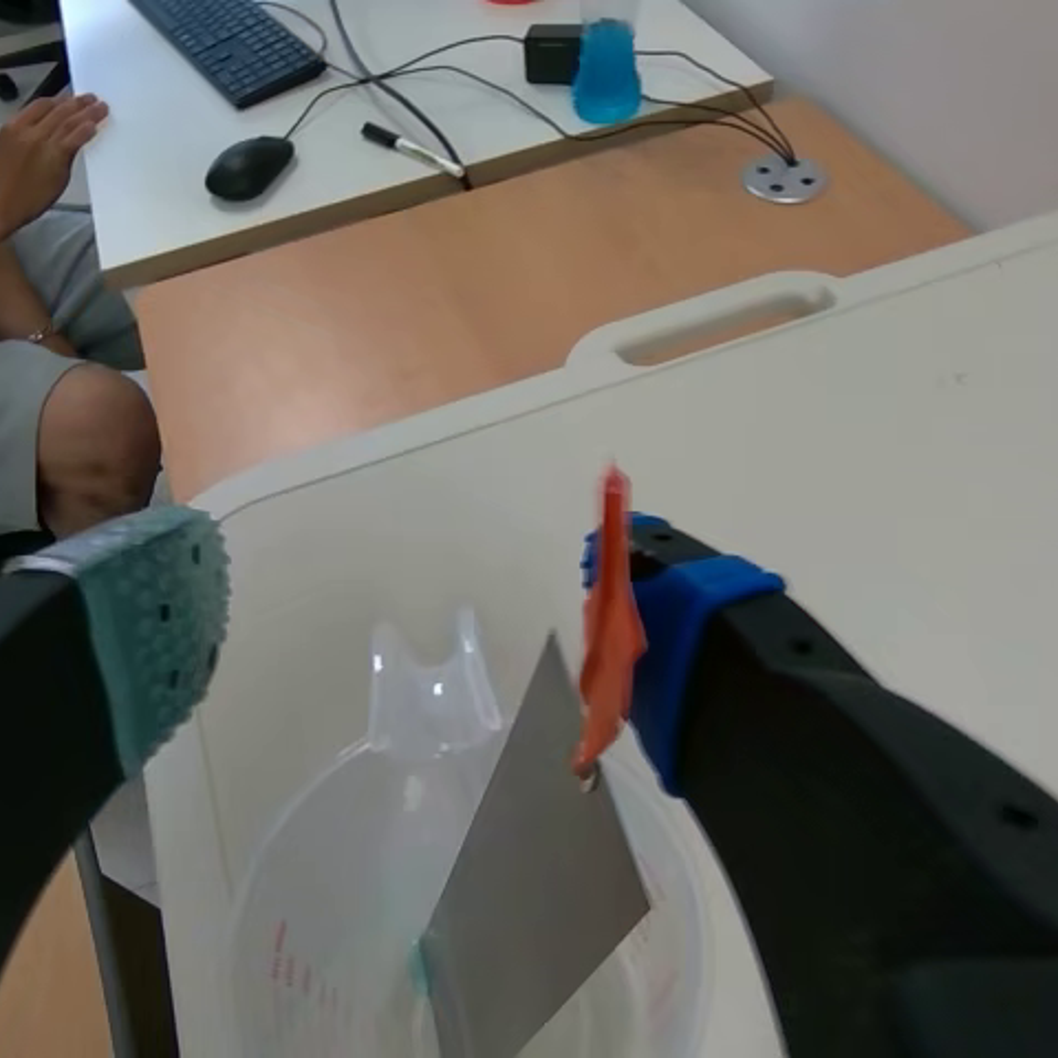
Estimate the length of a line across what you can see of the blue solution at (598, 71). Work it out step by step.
Actual size ≈ 5.4 cm
Opposite edges: (578, 71), (635, 71)
Apparent size = 635 − 578 = 57 px
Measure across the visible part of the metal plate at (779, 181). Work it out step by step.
Actual size ≈ 7.6 cm
Opposite edges: (743, 175), (828, 185)
Apparent size = √((828 − 743)² + (185 − 175)²) = 86 px
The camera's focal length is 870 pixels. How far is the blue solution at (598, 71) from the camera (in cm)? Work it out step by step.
Distance from the camera = focal length × actual size / apparent size = 870 × 5.4 / 57 = 82.4 cm
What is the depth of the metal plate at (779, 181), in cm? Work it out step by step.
Distance from the camera = focal length × actual size / apparent size = 870 × 7.6 / 86 = 76.9 cm
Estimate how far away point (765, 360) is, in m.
0.358
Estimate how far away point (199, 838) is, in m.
0.269
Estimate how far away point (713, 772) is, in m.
0.108
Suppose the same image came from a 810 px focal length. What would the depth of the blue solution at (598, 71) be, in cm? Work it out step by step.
Distance from the camera = focal length × actual size / apparent size = 810 × 5.4 / 57 = 76.7 cm
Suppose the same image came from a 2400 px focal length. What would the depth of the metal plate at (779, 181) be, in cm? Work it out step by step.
Distance from the camera = focal length × actual size / apparent size = 2400 × 7.6 / 86 = 212.1 cm
